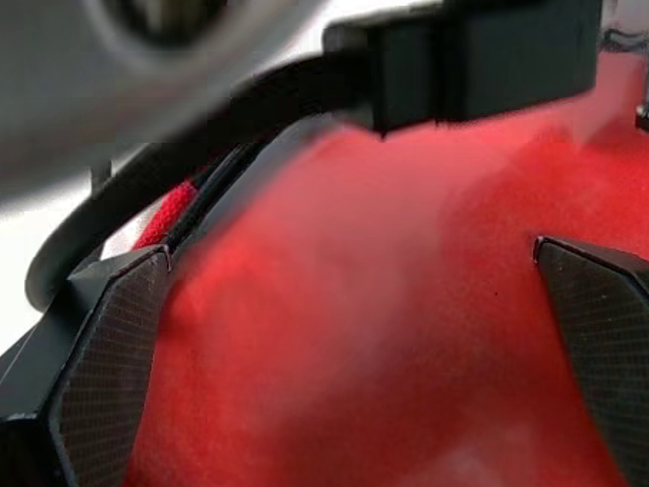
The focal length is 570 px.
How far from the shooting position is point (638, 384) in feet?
0.253

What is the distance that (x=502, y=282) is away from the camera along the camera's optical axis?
0.107m

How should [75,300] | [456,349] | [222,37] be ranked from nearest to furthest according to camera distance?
[222,37] → [75,300] → [456,349]

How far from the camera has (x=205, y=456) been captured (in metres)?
0.093

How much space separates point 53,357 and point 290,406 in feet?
0.145

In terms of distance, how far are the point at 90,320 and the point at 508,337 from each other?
0.228 feet

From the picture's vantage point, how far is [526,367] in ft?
0.324

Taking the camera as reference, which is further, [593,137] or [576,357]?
[593,137]

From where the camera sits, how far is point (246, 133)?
0.071 metres

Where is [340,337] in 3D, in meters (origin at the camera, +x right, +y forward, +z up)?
(0.003, 0.103, -0.017)

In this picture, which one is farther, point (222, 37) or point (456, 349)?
point (456, 349)

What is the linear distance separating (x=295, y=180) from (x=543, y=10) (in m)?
0.067

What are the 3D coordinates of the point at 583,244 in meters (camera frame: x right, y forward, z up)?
(0.042, 0.095, 0.000)

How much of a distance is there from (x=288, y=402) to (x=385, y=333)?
2.1cm

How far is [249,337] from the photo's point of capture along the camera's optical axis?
104mm

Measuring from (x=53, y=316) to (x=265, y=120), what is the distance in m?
0.036

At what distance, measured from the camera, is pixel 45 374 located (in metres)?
0.061

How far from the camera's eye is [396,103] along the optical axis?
6.7cm

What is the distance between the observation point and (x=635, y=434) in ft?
0.256

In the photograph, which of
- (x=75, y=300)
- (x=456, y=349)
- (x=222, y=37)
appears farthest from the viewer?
(x=456, y=349)

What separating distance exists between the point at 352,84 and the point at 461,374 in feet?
0.183

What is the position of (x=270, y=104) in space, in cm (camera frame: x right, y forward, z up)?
(-0.7, 6.9, 1.7)

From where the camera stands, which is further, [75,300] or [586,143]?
[586,143]
